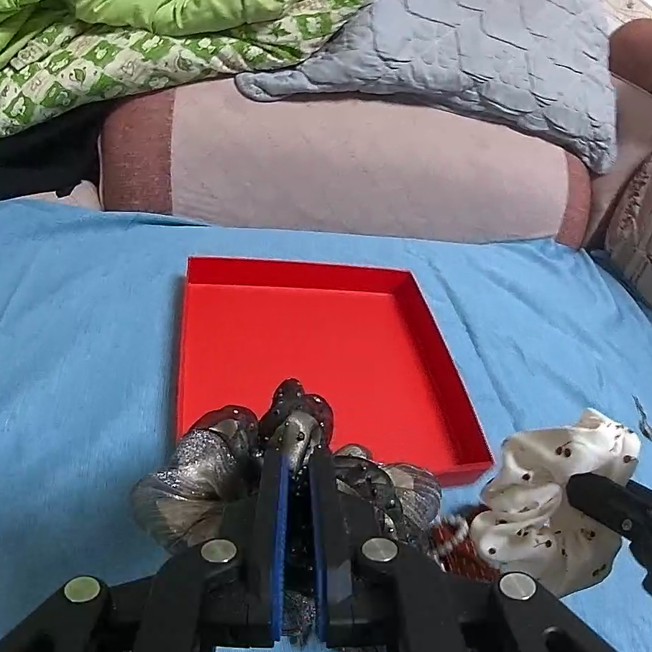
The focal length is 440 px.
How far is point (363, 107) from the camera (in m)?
0.513
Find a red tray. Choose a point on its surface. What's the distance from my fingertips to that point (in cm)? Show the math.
Where the fingertips would meet: pixel (298, 464), depth ≈ 13.1 cm
Red tray: pixel (356, 333), depth ≈ 42.5 cm
Forward = object depth − fingertip depth = 42.5 − 13.1 = 29.4 cm
Right of the fingertips ≈ 5.5 cm
Down from the fingertips ≈ -4.9 cm
Distance = √(forward² + right² + down²) = √(29.4² + 5.5² + (-4.9)²) = 30.3 cm
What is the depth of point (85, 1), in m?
0.371
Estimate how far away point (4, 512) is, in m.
0.238
